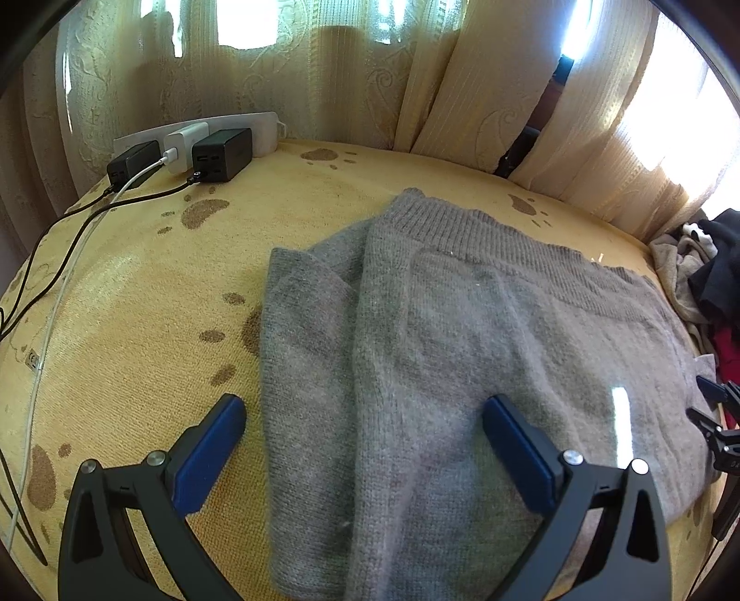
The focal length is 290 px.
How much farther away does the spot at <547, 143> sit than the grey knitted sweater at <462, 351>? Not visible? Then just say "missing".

113 mm

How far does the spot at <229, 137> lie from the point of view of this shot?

205 mm

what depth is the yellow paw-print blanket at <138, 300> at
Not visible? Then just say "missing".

135 mm

